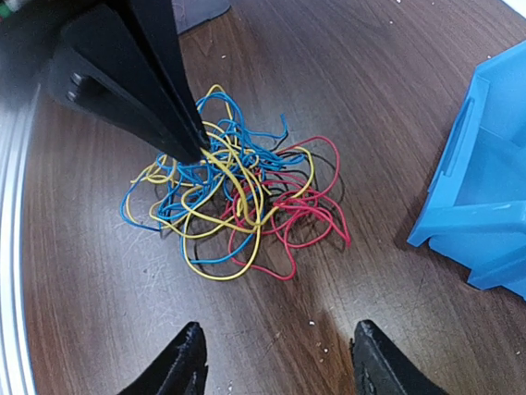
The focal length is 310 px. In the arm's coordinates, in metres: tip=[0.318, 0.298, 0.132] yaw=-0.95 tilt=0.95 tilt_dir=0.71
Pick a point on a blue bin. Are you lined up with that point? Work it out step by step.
Blue bin: pixel (493, 215)
Going straight down, the gripper lands at: (301, 337)
Offset right in the picture ≈ 0.097 m
Offset up in the picture ≈ 0.043 m
Picture right, in the arm's axes = (cos(yaw), sin(yaw)) = (cos(-0.95), sin(-0.95)) = (0.582, -0.813)
Picture up, in the arm's axes = (-sin(yaw), cos(yaw)) = (0.813, 0.582)
Move = offset right * picture right + offset up * picture up = 0.097 * (0.582, -0.813) + 0.043 * (0.813, 0.582) = (0.091, -0.054) m
New position = tip + move = (0.318, 0.298) + (0.091, -0.054) = (0.409, 0.244) m
Length of the move = sqrt(0.091^2 + (-0.054)^2) = 0.106 m
Lined up (within 0.02 m)? 0.106 >= 0.02, so no
